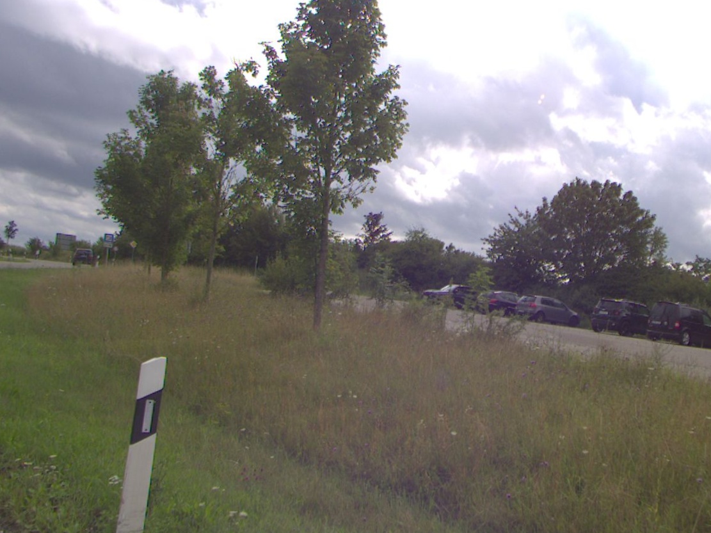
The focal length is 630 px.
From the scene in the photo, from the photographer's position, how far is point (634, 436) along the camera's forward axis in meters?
5.68

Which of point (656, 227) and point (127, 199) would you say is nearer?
point (127, 199)

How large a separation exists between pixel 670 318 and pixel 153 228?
20.9m

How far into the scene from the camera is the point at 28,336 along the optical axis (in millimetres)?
11541

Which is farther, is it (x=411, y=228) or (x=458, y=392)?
(x=411, y=228)

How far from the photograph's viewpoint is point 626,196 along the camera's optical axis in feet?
140

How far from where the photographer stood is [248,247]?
227 feet

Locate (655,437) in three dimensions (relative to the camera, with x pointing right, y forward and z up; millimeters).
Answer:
(2759, 5418, -1516)

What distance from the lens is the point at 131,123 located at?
24.2 metres

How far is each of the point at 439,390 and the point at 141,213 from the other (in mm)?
18608

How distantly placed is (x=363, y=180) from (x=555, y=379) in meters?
5.63

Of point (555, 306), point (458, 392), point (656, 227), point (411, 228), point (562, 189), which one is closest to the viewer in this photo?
point (458, 392)

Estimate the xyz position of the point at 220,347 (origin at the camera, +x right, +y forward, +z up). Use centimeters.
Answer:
(-217, 1081, -129)

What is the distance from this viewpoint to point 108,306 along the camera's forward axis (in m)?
15.8

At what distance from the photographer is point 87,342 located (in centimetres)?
1186

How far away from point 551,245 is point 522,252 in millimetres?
3452

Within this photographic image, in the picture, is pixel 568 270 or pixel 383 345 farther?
pixel 568 270

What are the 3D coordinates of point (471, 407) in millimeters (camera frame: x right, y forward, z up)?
(1306, 6939, -1533)

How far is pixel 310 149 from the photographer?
39.1 ft

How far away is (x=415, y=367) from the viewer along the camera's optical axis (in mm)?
8792

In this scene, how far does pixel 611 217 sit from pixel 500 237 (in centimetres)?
966

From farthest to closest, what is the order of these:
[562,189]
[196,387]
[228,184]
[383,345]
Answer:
[562,189], [228,184], [383,345], [196,387]

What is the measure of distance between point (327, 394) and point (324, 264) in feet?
17.0
